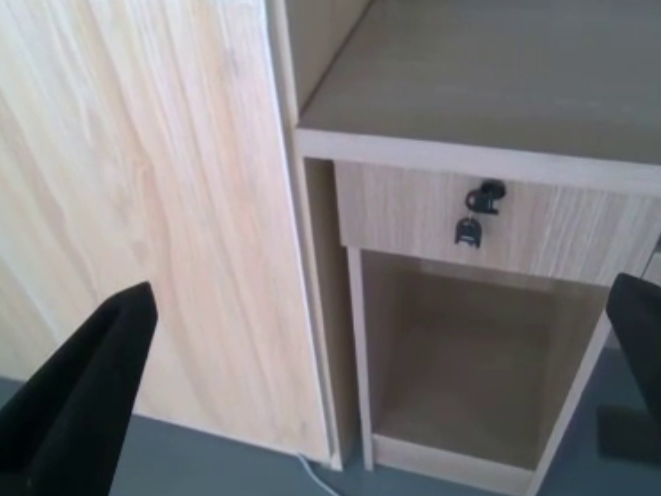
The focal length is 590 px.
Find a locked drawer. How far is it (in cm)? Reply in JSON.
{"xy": [564, 233], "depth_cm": 53.4}
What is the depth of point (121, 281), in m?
0.73
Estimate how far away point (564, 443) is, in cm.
103.6
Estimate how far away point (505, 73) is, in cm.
54.6
